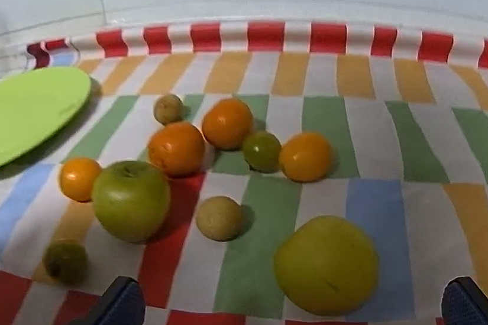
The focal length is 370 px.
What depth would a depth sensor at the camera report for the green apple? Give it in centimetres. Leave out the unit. 18.7
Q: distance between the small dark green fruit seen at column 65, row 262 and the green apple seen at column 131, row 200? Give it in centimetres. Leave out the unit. 5.4
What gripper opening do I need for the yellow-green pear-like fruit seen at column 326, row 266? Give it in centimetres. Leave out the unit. 4.8
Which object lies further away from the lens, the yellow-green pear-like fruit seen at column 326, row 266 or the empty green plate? empty green plate
